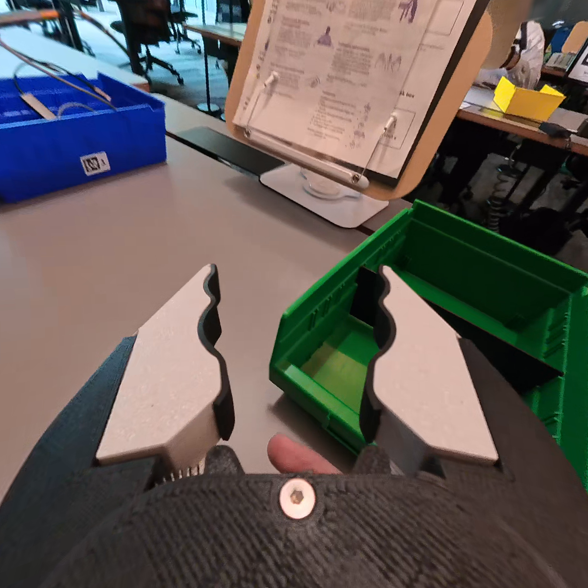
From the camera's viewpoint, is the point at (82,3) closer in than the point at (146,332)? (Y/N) N
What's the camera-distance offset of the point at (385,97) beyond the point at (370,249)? By about 6.8 centimetres.
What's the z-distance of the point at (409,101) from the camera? Roughly 37.9 centimetres.
